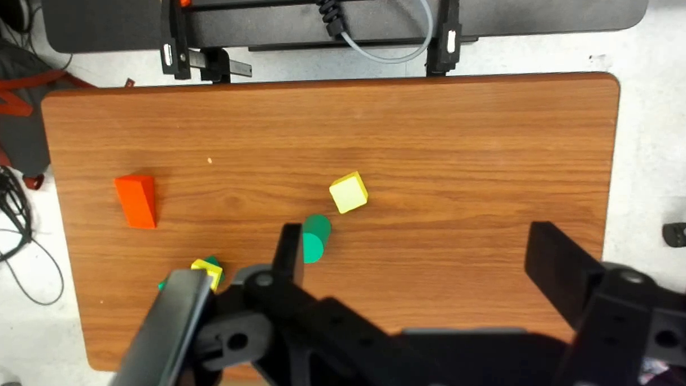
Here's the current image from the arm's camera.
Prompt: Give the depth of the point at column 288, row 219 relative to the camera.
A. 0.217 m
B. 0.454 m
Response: B

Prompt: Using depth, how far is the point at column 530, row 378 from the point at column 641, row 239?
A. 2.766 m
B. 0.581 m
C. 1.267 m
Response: C

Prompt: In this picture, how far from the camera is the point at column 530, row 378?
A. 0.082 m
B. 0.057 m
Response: A

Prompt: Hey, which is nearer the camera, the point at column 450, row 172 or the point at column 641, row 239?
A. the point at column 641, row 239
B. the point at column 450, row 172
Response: B

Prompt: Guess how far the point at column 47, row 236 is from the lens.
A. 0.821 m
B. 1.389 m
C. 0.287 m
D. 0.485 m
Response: B

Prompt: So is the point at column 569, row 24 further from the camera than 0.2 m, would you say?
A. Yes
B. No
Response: A

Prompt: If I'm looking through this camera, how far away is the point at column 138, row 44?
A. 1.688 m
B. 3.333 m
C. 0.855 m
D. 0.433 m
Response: D

